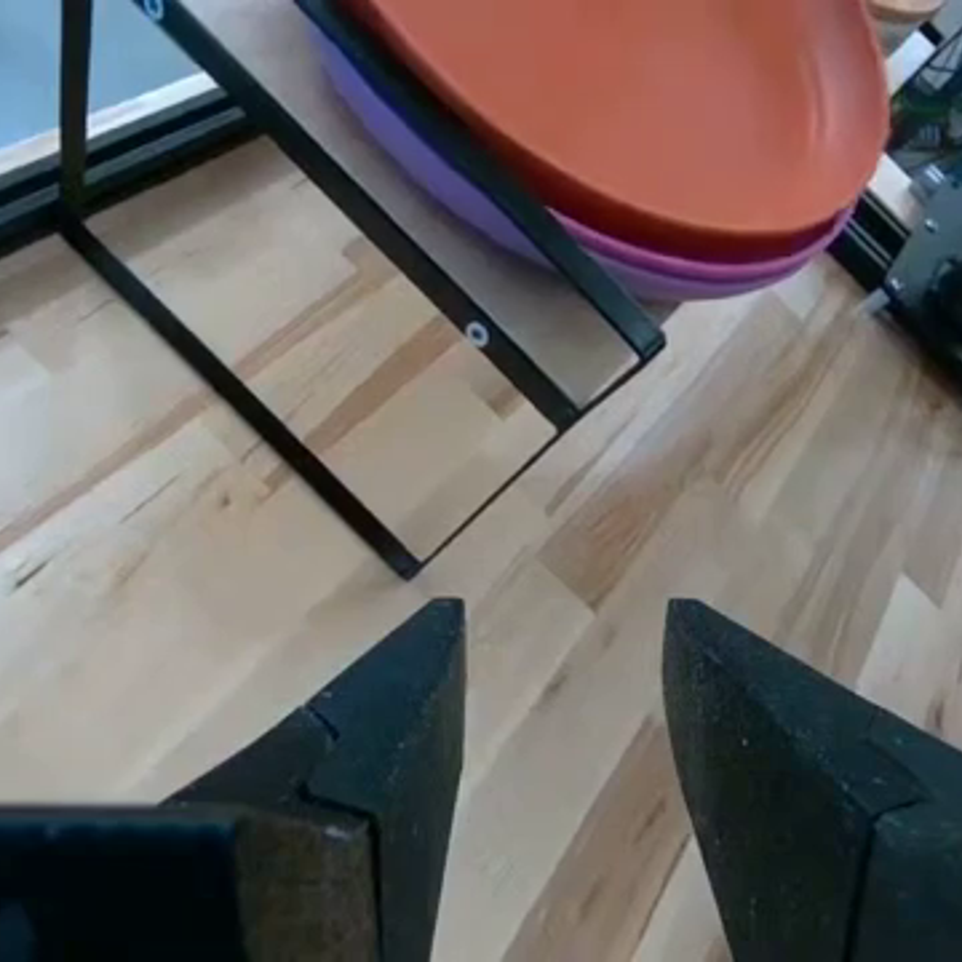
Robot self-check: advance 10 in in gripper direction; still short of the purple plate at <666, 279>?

nope

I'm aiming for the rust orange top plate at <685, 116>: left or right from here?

right

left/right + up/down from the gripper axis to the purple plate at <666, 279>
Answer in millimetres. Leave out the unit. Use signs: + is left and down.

(-36, -29)

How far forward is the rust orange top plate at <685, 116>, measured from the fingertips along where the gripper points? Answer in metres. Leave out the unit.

0.184

